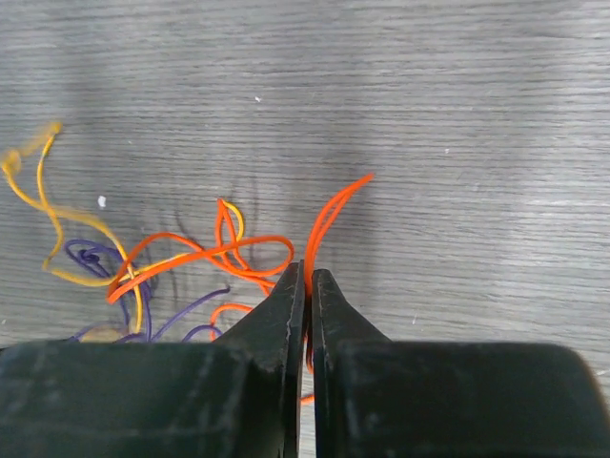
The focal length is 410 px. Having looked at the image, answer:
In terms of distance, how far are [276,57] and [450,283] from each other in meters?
0.104

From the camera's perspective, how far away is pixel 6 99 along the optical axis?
17.3 cm

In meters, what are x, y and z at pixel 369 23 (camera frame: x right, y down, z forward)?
(0.022, -0.068, 0.136)

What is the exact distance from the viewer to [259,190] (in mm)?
161

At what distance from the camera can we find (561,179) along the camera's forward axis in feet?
0.449

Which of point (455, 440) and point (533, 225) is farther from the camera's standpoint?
point (533, 225)

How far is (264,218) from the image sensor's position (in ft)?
0.536

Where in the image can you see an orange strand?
(330, 211)

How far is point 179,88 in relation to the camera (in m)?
0.156

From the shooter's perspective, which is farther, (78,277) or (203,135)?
(78,277)

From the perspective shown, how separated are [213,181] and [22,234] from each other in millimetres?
99

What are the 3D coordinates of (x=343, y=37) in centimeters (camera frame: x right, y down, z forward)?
(1.3, -6.5, 13.9)

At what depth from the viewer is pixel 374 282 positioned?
161 millimetres

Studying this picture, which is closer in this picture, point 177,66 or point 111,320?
point 177,66

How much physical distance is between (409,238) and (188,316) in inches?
4.02

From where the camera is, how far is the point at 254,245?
6.60 inches

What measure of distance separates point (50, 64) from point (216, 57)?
0.070 m

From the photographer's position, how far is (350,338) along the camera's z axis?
0.084 metres
